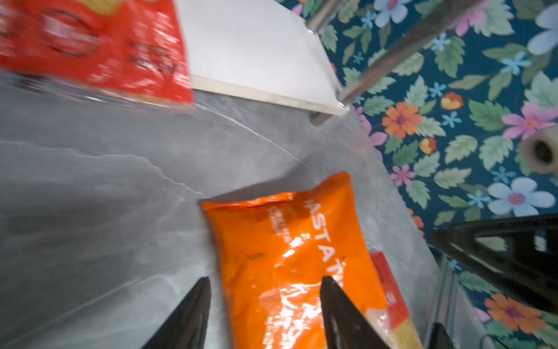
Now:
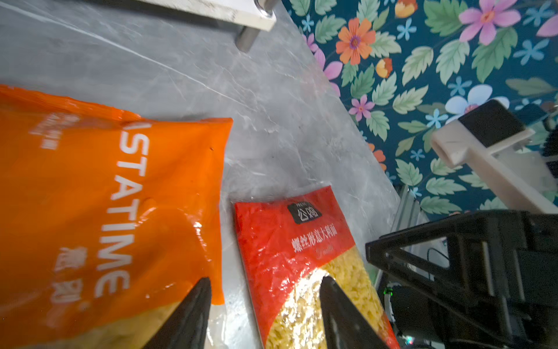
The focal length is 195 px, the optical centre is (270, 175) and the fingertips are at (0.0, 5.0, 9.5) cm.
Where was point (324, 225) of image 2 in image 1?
[386, 292]
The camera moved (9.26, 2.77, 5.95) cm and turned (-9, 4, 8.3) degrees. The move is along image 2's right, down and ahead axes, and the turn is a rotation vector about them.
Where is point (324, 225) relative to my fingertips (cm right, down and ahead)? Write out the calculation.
In image 1: (386, 292)
Lens distortion: small
With the camera's turn undone = (386, 292) rotated by (9, -4, -8.3) degrees = (373, 236)
Parallax in x = 373 - 324 = 49 px
Pixels from centre = 373 - 270 = 103 px
Depth = (focal length * move right - pixels from centre * move ahead) / parallax = (195 * 9.26 - 103 * 5.95) / 49 = (1805.7 - 612.85) / 49 = 1192.85 / 49 = 24.3 cm
Right of the camera: about 6.8 cm
Down from the camera: about 5.9 cm
From the fingertips = (right, down, depth) - fingertips = (6.8, 5.9, 24.3) - (0.0, 5.0, 9.5) = (6.8, 0.9, 14.8) cm
Would closing now pinch that exact spot? no
